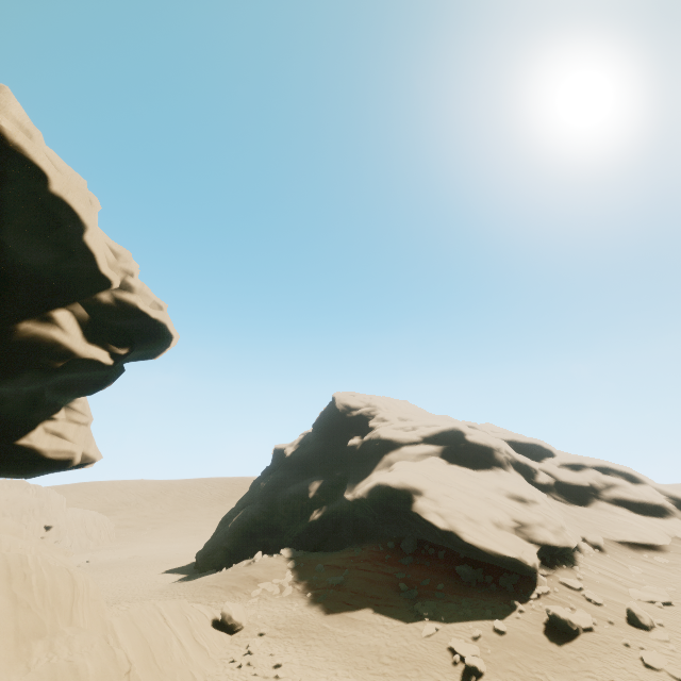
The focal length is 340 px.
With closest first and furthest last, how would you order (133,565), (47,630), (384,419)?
(47,630)
(384,419)
(133,565)

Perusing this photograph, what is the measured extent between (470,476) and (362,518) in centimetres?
1024

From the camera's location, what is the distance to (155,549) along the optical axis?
6306 cm

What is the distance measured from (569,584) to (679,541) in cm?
1542

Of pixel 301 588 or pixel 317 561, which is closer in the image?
pixel 301 588

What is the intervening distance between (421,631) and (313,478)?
22.8 meters

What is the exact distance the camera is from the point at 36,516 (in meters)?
54.8

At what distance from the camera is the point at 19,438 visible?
9.28 m

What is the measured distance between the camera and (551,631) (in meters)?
16.7

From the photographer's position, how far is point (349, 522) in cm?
3058

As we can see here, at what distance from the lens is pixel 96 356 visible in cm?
922

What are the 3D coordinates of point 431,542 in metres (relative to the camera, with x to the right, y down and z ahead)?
(6.82, 15.11, 25.52)

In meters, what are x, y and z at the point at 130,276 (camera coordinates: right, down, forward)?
(-5.82, -1.78, 9.44)

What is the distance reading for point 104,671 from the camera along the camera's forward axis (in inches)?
415

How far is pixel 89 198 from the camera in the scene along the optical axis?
800 centimetres

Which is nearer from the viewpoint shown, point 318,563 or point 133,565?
point 318,563

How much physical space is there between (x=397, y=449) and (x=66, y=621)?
27749 mm

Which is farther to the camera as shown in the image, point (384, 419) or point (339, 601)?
point (384, 419)

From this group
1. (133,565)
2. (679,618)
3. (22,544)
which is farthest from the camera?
(133,565)

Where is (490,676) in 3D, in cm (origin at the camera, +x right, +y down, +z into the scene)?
(634, 1424, 1445)

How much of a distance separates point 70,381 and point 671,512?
149ft

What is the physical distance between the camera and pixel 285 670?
15.8 metres

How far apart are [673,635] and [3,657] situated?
2720 centimetres
